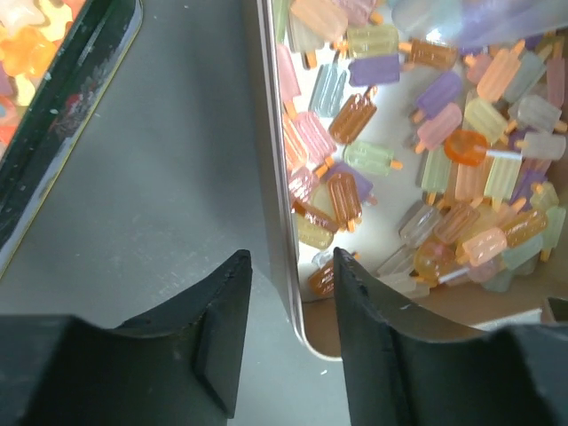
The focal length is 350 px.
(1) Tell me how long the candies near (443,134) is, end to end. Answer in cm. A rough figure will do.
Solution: At full length, the candies near (443,134) measures close to 3 cm.
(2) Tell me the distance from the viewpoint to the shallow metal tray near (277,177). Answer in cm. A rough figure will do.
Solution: The shallow metal tray near (277,177) sits 13 cm from the camera.
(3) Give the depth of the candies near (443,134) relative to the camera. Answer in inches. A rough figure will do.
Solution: The candies near (443,134) lies at roughly 8 in from the camera.
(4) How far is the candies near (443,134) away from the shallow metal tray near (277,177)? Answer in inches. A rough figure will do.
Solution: Taking depth into account, the candies near (443,134) and the shallow metal tray near (277,177) are 5 in apart.
